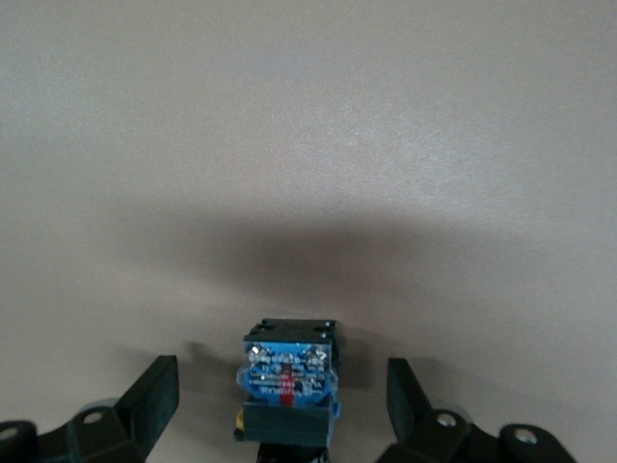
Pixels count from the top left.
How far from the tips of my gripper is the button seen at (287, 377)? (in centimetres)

approx. 3.7 centimetres

